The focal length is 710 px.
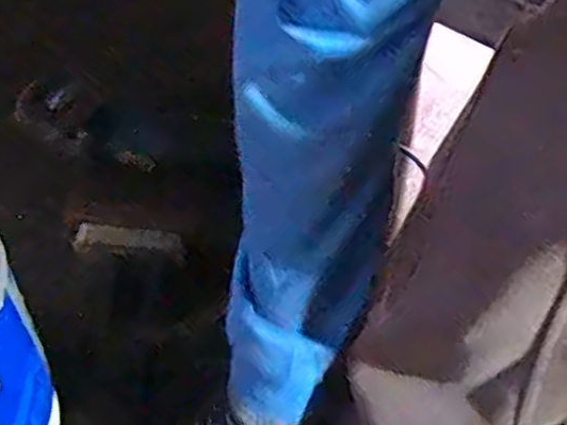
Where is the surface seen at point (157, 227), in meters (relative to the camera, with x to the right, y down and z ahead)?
(-0.123, 0.014, 0.681)

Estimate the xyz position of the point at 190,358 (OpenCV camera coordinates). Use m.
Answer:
(-0.084, 0.127, 0.639)

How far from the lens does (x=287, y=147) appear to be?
36.8 cm

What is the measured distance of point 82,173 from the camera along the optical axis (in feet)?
2.518

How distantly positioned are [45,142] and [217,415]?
0.409m

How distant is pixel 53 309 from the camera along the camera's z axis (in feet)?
2.129

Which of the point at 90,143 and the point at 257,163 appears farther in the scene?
the point at 90,143

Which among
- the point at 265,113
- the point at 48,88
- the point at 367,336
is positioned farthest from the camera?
the point at 48,88

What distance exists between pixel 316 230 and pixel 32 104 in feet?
1.525

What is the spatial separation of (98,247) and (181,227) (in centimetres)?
8.3

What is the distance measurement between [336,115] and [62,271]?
16.08 inches

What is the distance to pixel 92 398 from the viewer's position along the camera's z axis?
0.629 m

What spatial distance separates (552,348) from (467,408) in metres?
0.059

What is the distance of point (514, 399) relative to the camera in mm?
382

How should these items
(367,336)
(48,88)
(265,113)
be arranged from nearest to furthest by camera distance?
1. (265,113)
2. (367,336)
3. (48,88)

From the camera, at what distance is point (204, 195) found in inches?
27.13

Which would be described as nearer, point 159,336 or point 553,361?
point 553,361

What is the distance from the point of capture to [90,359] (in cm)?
64.0

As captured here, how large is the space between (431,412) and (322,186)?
0.136 m

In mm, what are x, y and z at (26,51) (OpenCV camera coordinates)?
(-302, -187, 786)

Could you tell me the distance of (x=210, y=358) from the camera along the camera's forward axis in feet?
2.086

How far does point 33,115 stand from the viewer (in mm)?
737

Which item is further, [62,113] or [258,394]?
[62,113]
